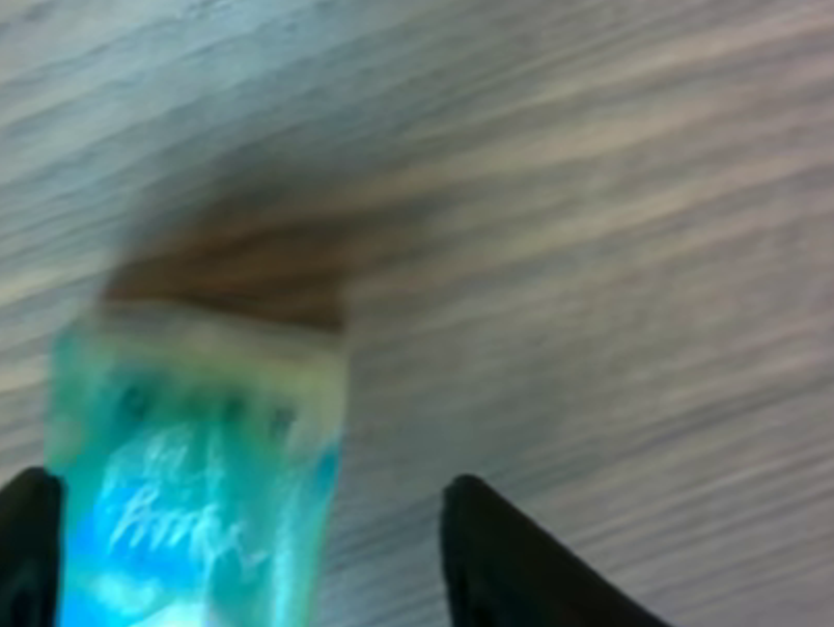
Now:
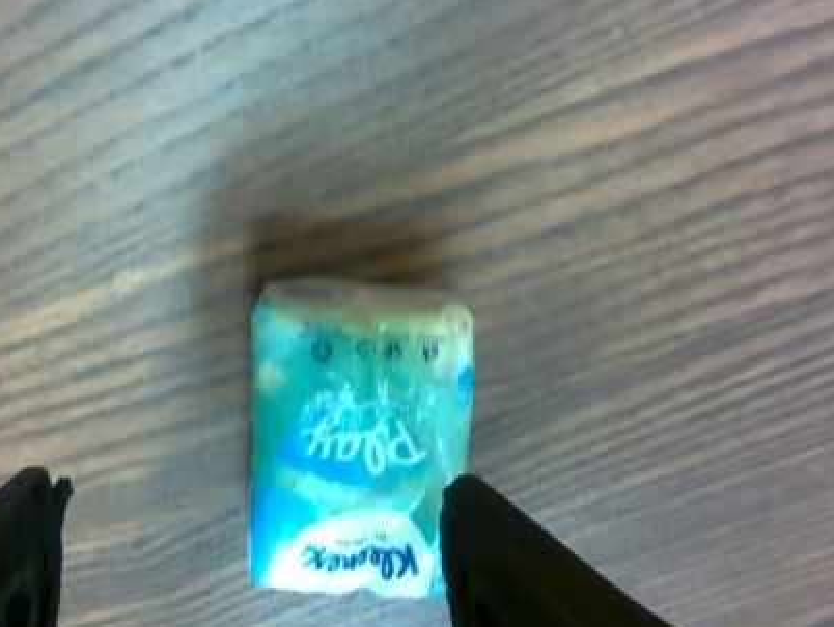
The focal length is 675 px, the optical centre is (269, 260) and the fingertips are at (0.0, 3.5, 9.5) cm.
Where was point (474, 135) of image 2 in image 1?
[420, 136]
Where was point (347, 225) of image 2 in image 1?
[252, 241]
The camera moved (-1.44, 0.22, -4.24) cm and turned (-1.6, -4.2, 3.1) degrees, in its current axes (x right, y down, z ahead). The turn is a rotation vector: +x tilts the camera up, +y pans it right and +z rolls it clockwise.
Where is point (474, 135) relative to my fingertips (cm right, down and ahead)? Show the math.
In image 1: (420, 136)
Lens distortion: small
With the camera's turn undone = (420, 136) rotated by (1.6, 4.2, -3.1) degrees = (466, 104)
Disparity in y = 104 - 135 = -31 px
Pixels from centre = 104 - 260 = -156 px
Depth = (focal length · move down - pixels from centre · move ahead) / disparity = (675 · 0.22 - (-156) · (-4.24)) / (-31) = (148.5 - 661.44) / (-31) = -512.94 / (-31) = 16.5 cm
Right of the camera = (x - centre x) · depth / focal length = (474 - 269) · 16.5 / 675 = 5.0 cm
Down from the camera = (y - centre y) · depth / focal length = (135 - 260) · 16.5 / 675 = -3.1 cm
Offset = (right, down, depth) - fingertips = (5.0, -3.1, 16.5) - (0.0, 3.5, 9.5) = (5.0, -6.6, 7.0) cm
Would the fingertips close on that exact spot? no
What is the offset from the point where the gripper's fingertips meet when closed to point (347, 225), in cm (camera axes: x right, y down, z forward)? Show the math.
In image 1: (252, 241)
Lens distortion: small
With the camera's turn undone = (252, 241) rotated by (1.6, 4.2, -3.1) degrees = (300, 222)
Disparity in x = 300 - 347 = -47 px
Pixels from centre = 300 - 269 = 31 px
Depth = (focal length · move right - pixels from centre · move ahead) / disparity = (675 · (-1.44) - 31 · (-4.24)) / (-47) = (-972 - (-131.44)) / (-47) = -840.56 / (-47) = 17.9 cm
Right of the camera = (x - centre x) · depth / focal length = (347 - 269) · 17.9 / 675 = 2.1 cm
Down from the camera = (y - centre y) · depth / focal length = (225 - 260) · 17.9 / 675 = -0.9 cm
Offset = (right, down, depth) - fingertips = (2.1, -0.9, 17.9) - (0.0, 3.5, 9.5) = (2.1, -4.4, 8.4) cm
Would the fingertips close on that exact spot? no
